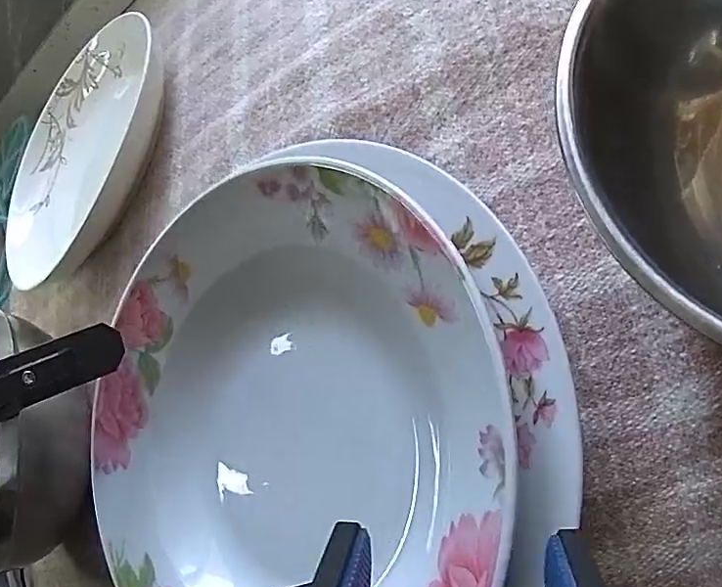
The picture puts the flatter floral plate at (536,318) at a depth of 13 cm.
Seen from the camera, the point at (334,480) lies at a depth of 18 cm.
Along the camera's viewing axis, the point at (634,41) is 12 cm out.
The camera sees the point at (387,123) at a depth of 21 cm.
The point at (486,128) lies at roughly 19 cm from the camera.
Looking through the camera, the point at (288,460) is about 19 cm away.
